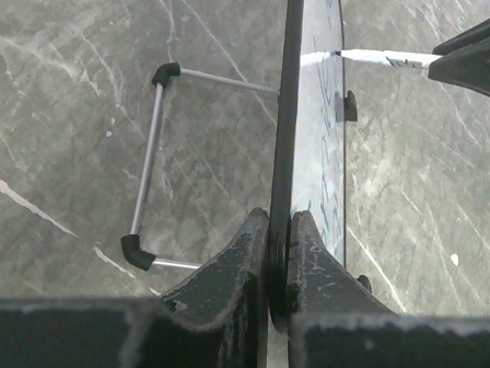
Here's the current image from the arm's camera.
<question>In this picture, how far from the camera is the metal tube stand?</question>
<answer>The distance from the camera to the metal tube stand is 28.9 centimeters.</answer>
